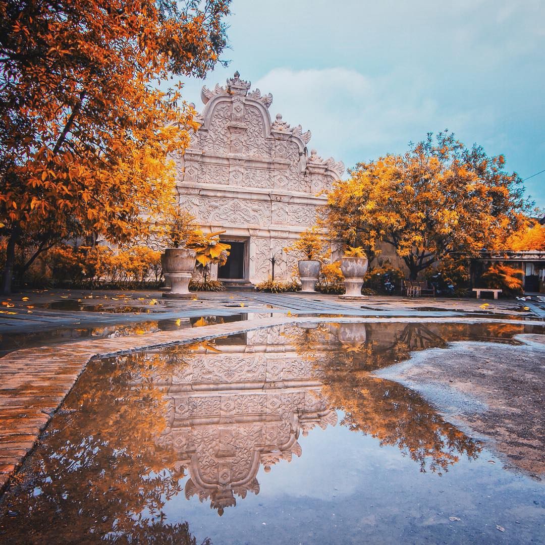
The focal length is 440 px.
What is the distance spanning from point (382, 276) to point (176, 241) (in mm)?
10586

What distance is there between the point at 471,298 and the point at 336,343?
14.2 meters

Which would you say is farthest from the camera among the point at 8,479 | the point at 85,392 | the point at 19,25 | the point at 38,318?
the point at 38,318

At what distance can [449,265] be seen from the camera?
19.3 meters

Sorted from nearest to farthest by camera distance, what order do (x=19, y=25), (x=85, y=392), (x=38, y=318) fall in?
(x=85, y=392)
(x=19, y=25)
(x=38, y=318)

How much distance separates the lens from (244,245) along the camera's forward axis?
70.5 feet

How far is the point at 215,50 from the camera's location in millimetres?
9453

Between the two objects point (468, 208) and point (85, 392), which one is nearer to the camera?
point (85, 392)

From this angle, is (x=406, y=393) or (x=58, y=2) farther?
(x=58, y=2)

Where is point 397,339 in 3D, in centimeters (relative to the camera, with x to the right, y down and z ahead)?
(168, 90, 594)

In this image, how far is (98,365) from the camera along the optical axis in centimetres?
381

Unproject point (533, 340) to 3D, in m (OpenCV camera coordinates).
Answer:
(3.63, 0.95, 6.15)

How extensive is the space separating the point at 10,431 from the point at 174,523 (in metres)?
1.17

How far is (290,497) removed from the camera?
1.72m

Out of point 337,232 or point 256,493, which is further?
point 337,232

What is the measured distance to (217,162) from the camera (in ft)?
67.8

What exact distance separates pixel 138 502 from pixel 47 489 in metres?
0.37

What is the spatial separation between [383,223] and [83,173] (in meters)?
14.9

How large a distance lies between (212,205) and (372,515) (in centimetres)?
1953

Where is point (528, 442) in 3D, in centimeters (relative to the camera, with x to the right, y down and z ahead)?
(134, 89, 232)

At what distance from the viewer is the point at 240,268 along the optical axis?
26.8 metres

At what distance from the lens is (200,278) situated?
19219 millimetres

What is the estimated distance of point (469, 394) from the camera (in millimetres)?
3203
